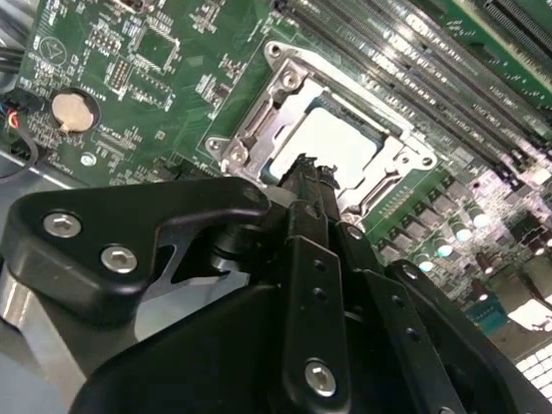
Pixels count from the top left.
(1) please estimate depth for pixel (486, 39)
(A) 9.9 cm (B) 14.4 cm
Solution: B
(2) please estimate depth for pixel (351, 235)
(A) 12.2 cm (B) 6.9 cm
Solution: A
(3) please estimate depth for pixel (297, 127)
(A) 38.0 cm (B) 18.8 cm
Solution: B
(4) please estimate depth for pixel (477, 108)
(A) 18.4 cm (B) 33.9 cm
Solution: A
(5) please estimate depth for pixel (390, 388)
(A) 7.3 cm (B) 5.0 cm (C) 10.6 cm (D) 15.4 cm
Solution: A
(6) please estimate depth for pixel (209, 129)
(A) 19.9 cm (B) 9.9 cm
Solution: A
